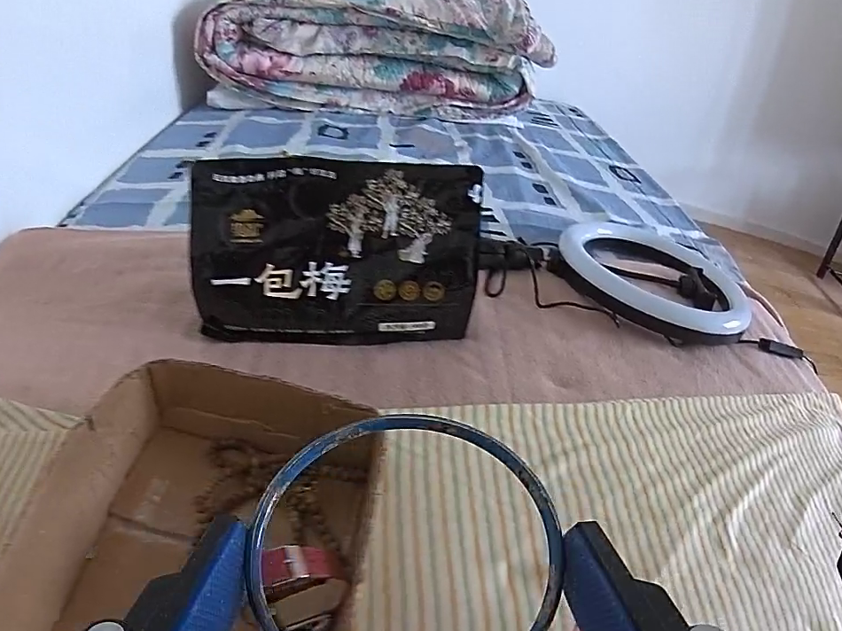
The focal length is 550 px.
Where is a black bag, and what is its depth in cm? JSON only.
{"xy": [308, 249], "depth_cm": 42.3}
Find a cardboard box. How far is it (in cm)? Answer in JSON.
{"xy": [112, 521], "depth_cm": 29.8}
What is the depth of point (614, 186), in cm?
92.2
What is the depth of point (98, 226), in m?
0.607
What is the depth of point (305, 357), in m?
0.443
